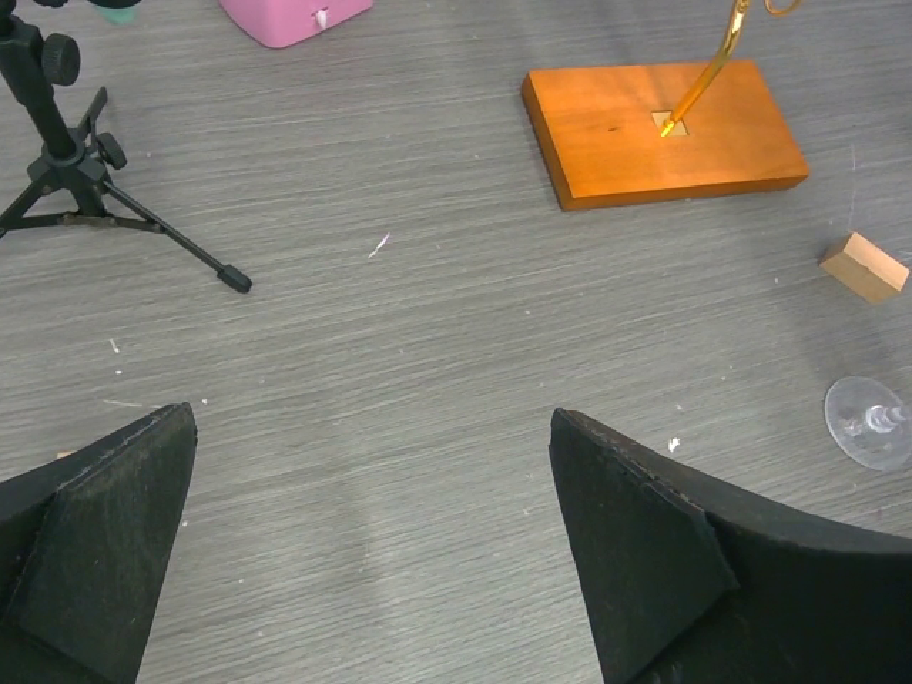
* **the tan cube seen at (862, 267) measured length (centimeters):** 5.6
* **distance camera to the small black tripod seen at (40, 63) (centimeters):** 28.0
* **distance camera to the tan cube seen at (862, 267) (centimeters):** 45.9
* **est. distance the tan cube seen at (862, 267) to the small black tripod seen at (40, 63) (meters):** 0.554
